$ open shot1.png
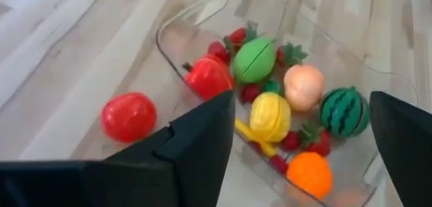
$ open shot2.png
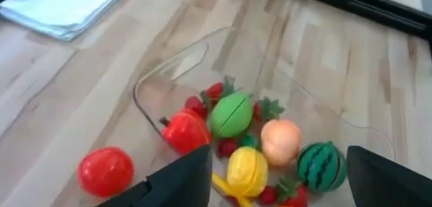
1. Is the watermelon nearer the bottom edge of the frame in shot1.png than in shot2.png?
No.
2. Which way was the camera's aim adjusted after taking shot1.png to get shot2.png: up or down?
Up.
